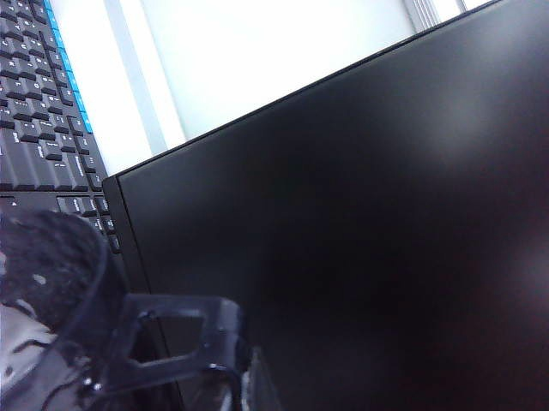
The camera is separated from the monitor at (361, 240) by 233 mm.
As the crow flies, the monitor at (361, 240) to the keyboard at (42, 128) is 284 mm.
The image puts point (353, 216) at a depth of 234 mm.
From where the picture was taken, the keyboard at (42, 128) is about 334 mm away.
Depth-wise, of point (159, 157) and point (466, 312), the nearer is point (466, 312).
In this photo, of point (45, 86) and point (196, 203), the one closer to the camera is point (196, 203).
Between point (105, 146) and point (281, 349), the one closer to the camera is point (281, 349).
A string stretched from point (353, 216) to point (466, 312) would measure 80 mm.
